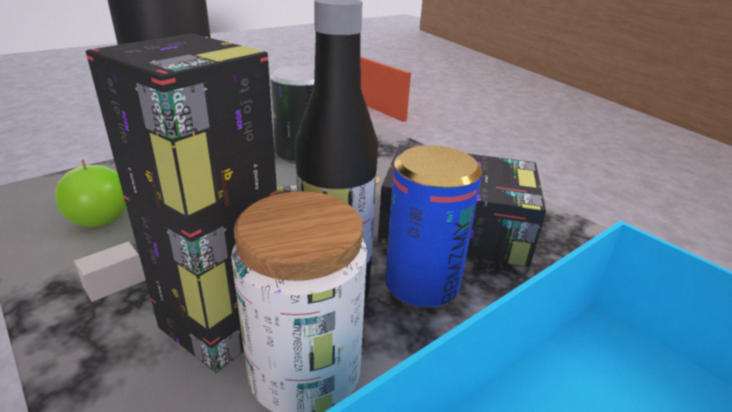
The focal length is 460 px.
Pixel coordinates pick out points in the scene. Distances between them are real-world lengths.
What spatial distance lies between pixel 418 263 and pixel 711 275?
0.658 ft

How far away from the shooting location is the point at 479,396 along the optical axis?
12.31 inches

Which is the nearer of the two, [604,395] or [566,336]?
[604,395]

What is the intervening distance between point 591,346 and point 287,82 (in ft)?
1.38

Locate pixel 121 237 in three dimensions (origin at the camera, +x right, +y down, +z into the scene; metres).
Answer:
(-0.240, 0.031, 0.455)

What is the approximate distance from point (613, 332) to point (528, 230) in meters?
0.11

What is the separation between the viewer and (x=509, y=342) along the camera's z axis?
0.31 m

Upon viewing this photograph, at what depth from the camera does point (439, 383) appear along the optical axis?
26.6 cm

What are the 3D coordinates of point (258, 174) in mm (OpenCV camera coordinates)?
(-67, -20, 290)

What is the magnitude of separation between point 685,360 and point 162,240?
0.38 m

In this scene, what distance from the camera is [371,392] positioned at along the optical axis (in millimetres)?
220

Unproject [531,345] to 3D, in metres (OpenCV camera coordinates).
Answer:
(0.122, 0.103, 0.342)

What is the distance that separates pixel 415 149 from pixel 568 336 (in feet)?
0.62

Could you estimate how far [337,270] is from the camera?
0.24 m

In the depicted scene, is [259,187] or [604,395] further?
[604,395]

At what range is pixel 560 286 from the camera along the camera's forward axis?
326mm

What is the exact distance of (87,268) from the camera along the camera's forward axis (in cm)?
36.9

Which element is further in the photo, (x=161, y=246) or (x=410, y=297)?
(x=410, y=297)

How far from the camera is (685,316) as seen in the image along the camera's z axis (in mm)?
339

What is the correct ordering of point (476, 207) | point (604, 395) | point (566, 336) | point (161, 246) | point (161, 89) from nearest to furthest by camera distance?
point (161, 89), point (161, 246), point (604, 395), point (566, 336), point (476, 207)

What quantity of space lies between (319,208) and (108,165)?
0.43 metres

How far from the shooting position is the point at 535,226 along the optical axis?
0.42 m

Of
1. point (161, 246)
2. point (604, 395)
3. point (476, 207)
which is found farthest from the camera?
point (476, 207)
